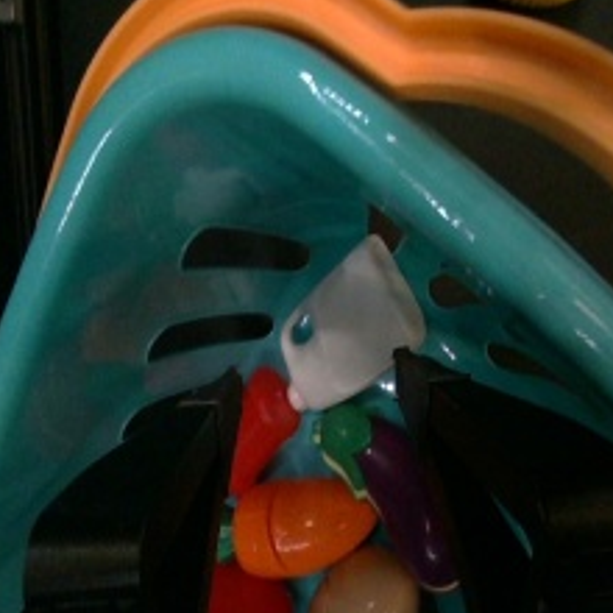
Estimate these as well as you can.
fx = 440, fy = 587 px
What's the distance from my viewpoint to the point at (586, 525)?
7.1 centimeters
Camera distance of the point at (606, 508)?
7.1 centimeters
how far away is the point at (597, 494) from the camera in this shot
7.2 centimeters
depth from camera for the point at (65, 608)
6.9 centimeters
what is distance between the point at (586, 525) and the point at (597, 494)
0.4 centimeters
